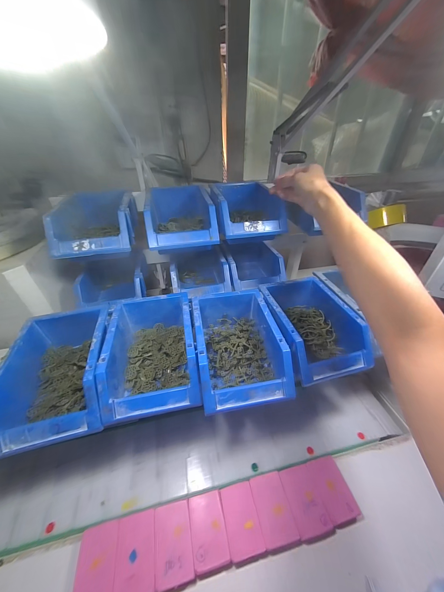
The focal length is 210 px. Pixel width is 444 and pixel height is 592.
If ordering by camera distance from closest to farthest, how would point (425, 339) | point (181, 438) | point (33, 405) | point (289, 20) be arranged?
1. point (425, 339)
2. point (33, 405)
3. point (181, 438)
4. point (289, 20)

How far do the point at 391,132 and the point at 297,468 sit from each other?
3.823 feet

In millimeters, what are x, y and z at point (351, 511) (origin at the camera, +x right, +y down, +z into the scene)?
(173, 289, 285)

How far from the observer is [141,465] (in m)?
0.333

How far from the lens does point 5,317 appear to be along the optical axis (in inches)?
15.03

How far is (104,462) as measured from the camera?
0.340 metres

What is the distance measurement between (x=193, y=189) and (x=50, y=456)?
0.556m

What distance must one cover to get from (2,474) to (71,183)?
665 mm

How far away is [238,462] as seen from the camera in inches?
13.28

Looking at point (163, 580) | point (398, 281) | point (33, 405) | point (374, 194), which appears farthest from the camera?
point (374, 194)

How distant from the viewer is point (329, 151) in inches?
34.45

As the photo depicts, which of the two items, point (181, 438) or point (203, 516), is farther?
point (181, 438)

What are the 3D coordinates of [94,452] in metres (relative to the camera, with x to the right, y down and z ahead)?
(-0.209, 0.255, 0.348)

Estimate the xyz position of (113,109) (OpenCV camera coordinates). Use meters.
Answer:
(-0.286, -0.492, 0.562)

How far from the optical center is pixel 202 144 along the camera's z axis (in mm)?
666

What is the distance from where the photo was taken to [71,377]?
31.6cm

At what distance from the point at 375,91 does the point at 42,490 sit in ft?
4.647

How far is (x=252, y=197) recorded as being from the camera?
499 mm

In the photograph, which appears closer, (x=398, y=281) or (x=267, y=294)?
(x=398, y=281)

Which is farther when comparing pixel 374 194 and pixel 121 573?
pixel 374 194

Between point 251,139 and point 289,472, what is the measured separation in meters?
0.892

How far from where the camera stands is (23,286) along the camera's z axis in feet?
1.184

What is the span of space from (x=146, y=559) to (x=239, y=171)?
94.2cm
